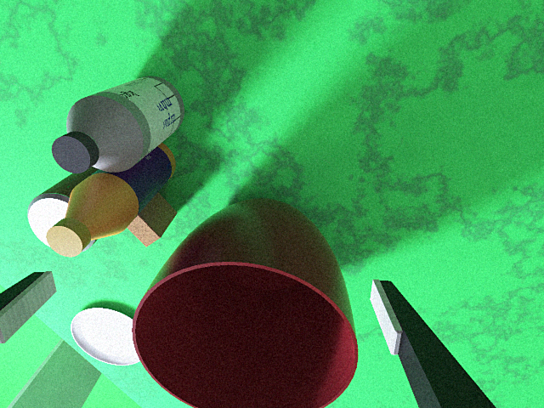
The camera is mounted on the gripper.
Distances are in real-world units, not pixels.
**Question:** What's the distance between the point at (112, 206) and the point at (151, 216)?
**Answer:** approximately 11.5 cm

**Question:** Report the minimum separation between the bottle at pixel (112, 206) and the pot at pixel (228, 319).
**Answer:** approximately 5.0 cm

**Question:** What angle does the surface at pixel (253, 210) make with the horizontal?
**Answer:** approximately 79°

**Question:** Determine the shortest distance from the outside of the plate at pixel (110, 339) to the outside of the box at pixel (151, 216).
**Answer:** approximately 19.2 cm

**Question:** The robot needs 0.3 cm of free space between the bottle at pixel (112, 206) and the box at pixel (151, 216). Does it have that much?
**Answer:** yes

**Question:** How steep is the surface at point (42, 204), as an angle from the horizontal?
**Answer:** approximately 1°

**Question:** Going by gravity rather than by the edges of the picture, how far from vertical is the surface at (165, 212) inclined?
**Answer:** approximately 0°

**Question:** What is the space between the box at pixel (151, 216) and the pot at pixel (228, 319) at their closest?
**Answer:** approximately 2.9 cm

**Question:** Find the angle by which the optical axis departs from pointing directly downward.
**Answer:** approximately 28°

